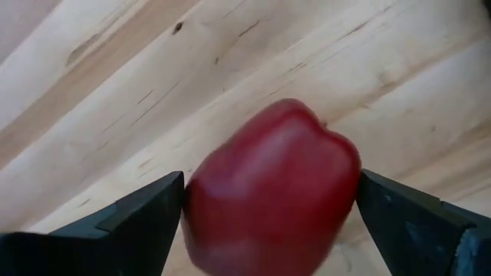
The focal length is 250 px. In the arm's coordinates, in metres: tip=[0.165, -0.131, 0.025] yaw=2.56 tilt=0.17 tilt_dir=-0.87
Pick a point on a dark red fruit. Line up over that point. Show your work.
Dark red fruit: pixel (270, 188)
Where the gripper would land: (274, 181)
Offset right in the picture ~ 0.000 m
Offset up in the picture ~ 0.006 m (measured parallel to the ground, though from here the point appears below the landing spot)
Picture right, in the arm's axes = (cos(yaw), sin(yaw)) = (cos(2.56), sin(2.56)) = (-0.836, 0.549)
Picture up, in the arm's axes = (-sin(yaw), cos(yaw)) = (-0.549, -0.836)
Move = offset right * picture right + offset up * picture up = 0.000 * (-0.836, 0.549) + 0.006 * (-0.549, -0.836) = (-0.003, -0.005) m
New position = tip + move = (0.165, -0.131) + (-0.003, -0.005) = (0.162, -0.136) m
Distance to move = sqrt((-0.003)**2 + (-0.005)**2) = 0.006 m
Lined up already (within 0.02 m)? 0.006 < 0.02, so yes
